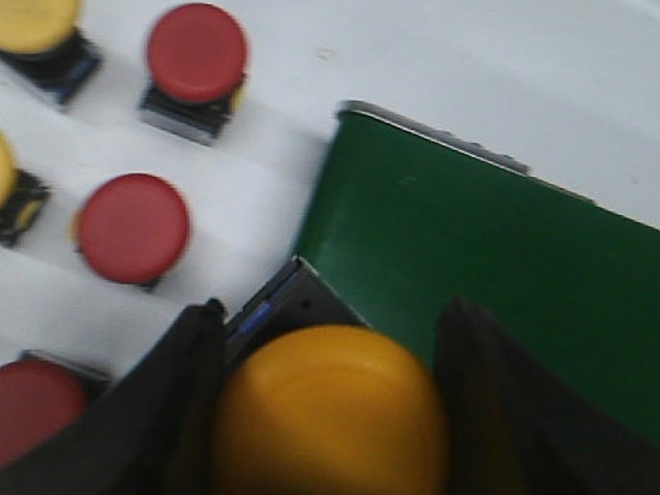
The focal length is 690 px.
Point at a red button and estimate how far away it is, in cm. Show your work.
Position in the image: (197, 44)
Edge pixels: (147, 53), (246, 53)
Span in pixels = 246 - 147 = 99 px
Physical span: about 3.6 cm
Distance = focal length * physical span / span in pixels = 690 * 3.6 / 99 = 25.1 cm
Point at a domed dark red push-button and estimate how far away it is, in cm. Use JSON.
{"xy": [27, 400], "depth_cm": 22.2}
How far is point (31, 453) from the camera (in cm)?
7.5
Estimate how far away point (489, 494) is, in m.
0.09
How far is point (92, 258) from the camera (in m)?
0.23
